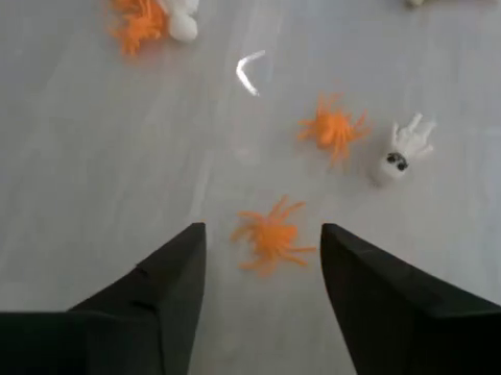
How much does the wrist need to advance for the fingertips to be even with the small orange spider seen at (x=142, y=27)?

The gripper's remaining advance to be level with the small orange spider seen at (x=142, y=27) is 8.1 centimetres.

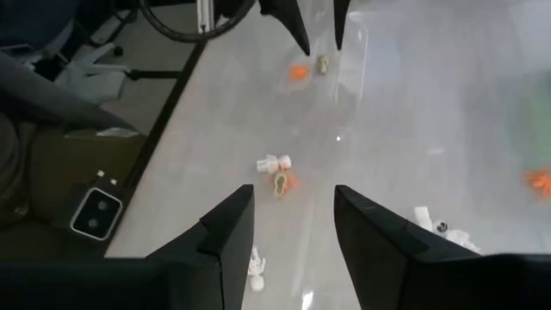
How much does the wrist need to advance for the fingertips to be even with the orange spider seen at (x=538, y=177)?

The gripper's remaining advance to be level with the orange spider seen at (x=538, y=177) is 11.5 centimetres.

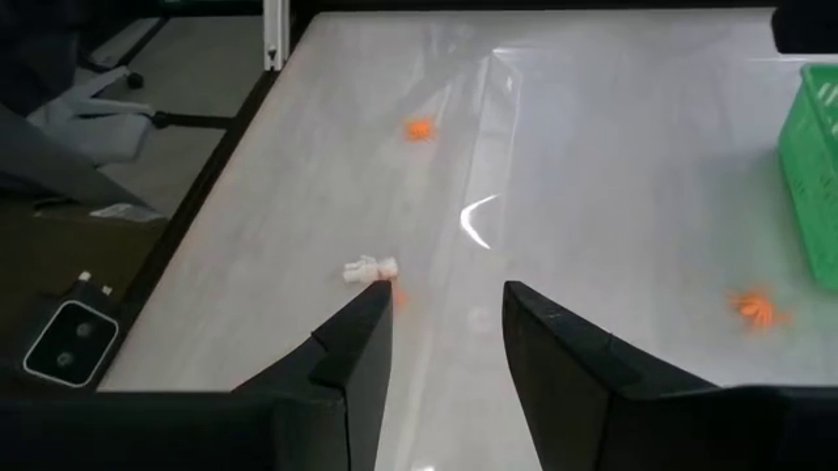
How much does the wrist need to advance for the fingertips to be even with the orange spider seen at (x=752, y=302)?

The gripper's remaining advance to be level with the orange spider seen at (x=752, y=302) is 12.1 centimetres.

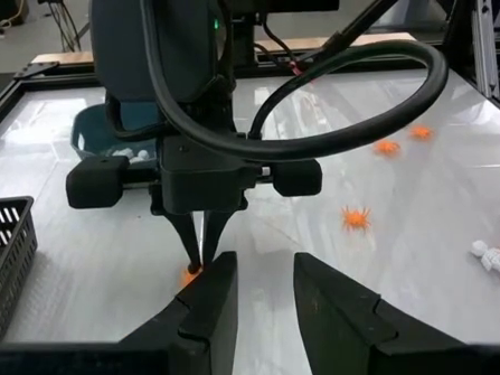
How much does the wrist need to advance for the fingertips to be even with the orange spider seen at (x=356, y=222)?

The gripper's remaining advance to be level with the orange spider seen at (x=356, y=222) is 22.9 centimetres.

